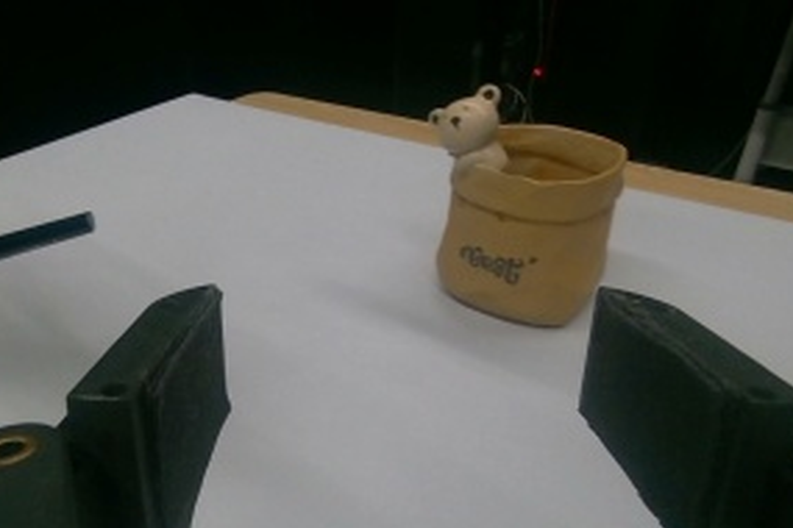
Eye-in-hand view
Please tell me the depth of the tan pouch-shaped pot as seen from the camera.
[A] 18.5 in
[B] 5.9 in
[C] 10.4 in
[C]
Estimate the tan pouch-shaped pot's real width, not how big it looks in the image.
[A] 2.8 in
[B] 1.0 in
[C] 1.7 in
[A]
